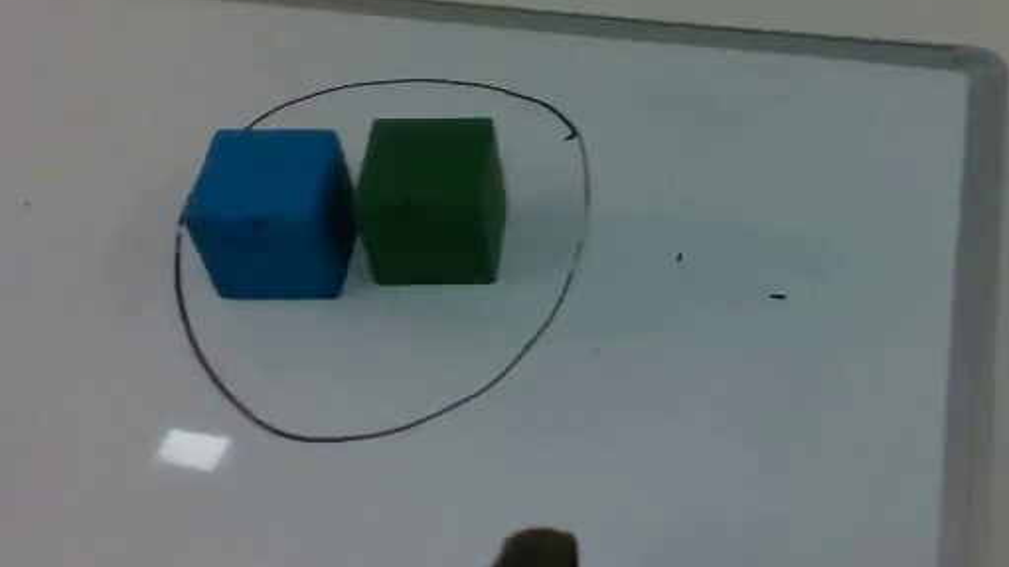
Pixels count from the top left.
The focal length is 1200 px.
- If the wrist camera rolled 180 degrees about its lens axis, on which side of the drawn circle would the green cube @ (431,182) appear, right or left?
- left
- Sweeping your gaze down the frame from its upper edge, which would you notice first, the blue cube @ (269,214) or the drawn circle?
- the blue cube
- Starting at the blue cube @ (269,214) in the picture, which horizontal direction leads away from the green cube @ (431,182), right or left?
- left
